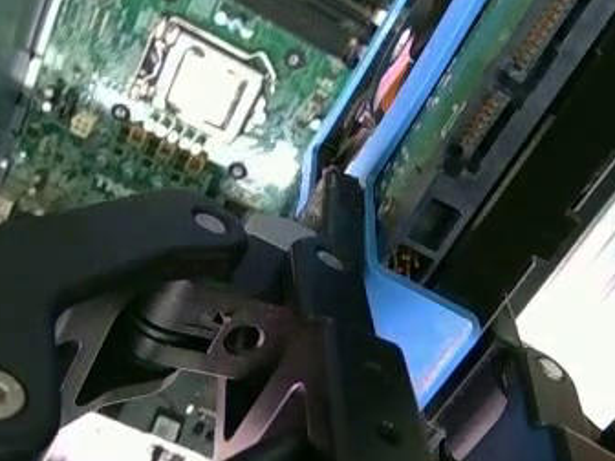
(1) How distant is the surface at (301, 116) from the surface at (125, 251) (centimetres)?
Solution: approximately 34.1 cm
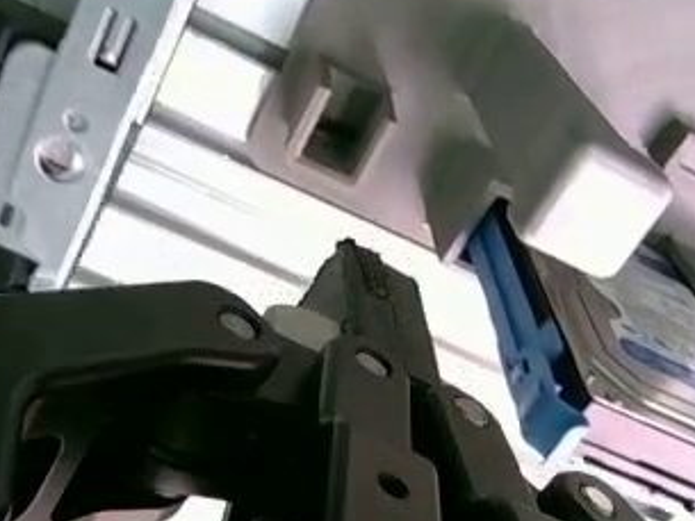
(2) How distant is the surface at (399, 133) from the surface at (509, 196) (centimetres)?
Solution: approximately 5.4 cm
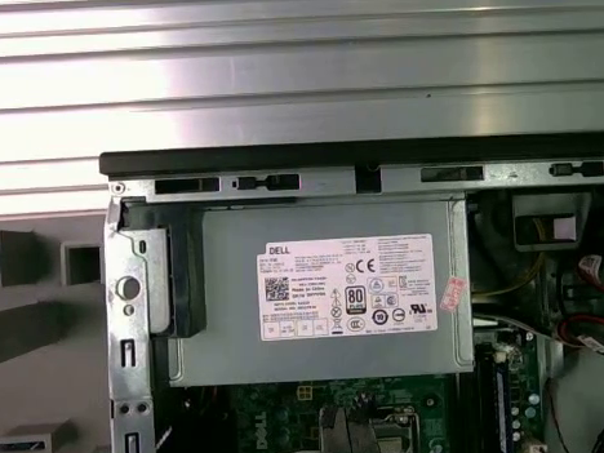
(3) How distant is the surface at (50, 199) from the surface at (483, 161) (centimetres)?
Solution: approximately 31.2 cm
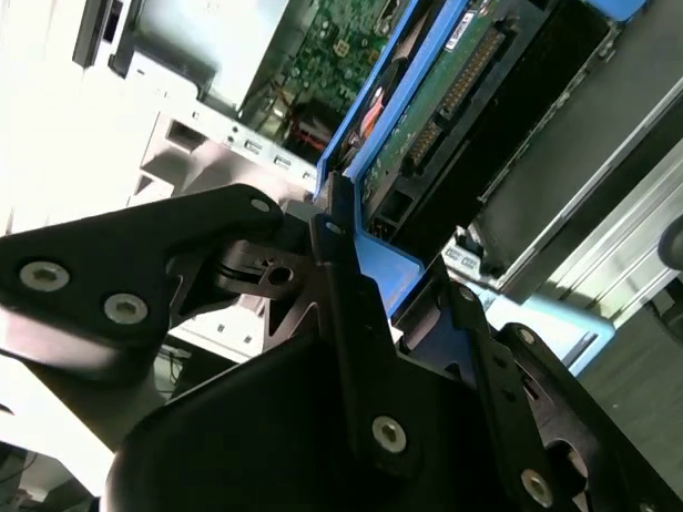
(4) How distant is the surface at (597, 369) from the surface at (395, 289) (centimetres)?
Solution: approximately 191.6 cm
